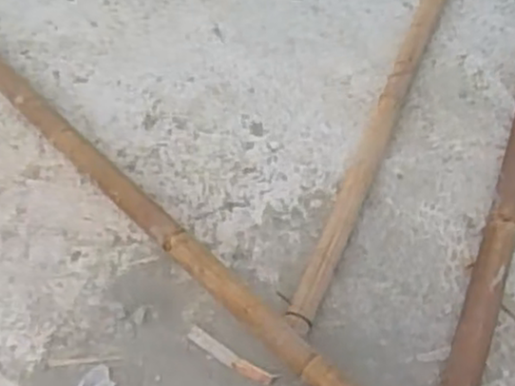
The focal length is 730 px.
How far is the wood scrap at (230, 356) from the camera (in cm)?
140.4
